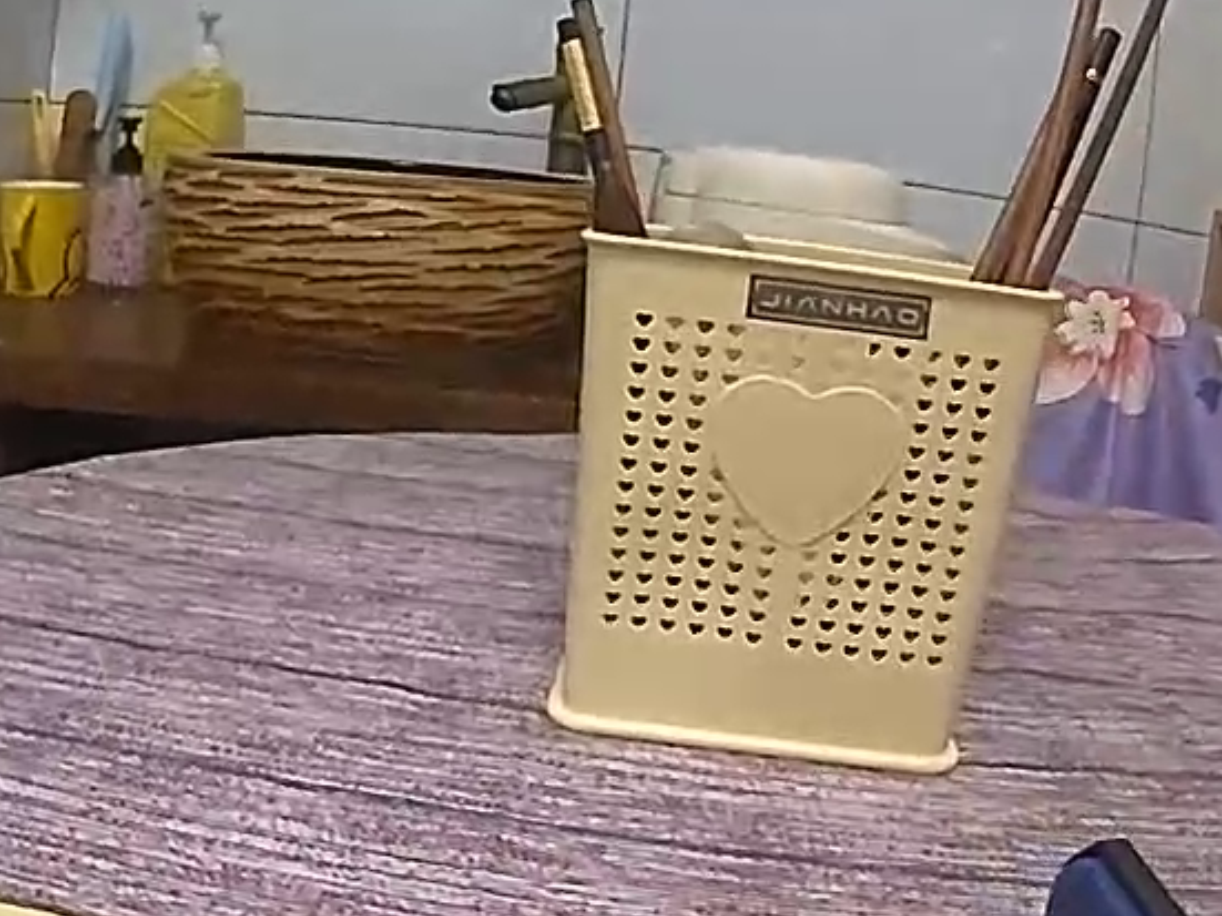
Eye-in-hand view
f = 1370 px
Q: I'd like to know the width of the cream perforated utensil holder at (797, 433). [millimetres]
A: 128 millimetres.
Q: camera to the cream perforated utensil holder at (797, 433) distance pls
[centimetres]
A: 38.6 centimetres.
